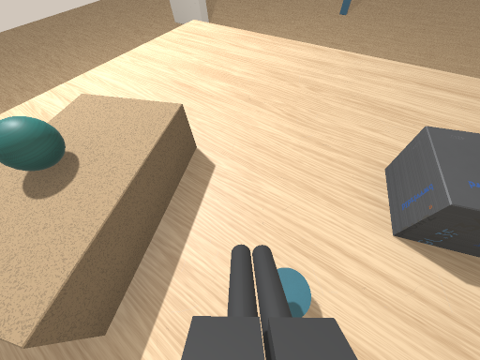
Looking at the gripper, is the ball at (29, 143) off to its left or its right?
For the ball at (29, 143), it's left.
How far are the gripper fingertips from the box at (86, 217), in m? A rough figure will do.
Looks like 0.12 meters.
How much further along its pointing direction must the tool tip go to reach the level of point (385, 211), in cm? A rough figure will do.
Point (385, 211): 8 centimeters.
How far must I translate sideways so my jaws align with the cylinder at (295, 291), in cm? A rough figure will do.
Close to 4 centimeters to the right.
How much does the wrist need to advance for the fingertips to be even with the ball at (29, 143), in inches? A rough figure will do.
Close to 1 inch.
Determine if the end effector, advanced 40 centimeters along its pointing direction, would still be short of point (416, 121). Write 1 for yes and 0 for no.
0
